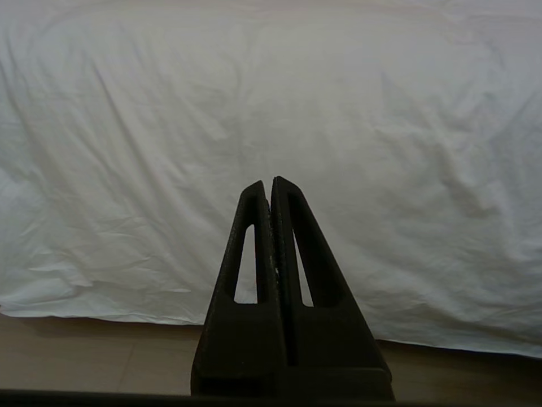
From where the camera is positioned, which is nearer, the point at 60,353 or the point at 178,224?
the point at 178,224

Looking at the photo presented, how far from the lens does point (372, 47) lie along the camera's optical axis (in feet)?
1.59

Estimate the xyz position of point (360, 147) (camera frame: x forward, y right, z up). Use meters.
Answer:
(0.465, 0.109, 0.069)

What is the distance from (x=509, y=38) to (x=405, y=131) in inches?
8.73

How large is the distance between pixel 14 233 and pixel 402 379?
701mm

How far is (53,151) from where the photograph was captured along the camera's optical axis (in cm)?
47.6

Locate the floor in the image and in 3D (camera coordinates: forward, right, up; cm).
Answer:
[16,356], at (70.8, -52.4, -31.5)

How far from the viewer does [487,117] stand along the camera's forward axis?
0.46 meters

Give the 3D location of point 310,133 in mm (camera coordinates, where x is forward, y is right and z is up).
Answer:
(466, 49, 87)

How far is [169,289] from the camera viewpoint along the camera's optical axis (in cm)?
56.0

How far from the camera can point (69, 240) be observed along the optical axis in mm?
526

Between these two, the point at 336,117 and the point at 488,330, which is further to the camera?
the point at 488,330

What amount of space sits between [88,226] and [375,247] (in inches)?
15.68

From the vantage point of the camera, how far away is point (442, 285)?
528mm

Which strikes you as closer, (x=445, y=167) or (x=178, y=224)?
(x=445, y=167)

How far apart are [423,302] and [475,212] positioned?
144 mm

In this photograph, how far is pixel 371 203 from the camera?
1.589 feet

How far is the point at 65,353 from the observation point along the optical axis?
0.72m
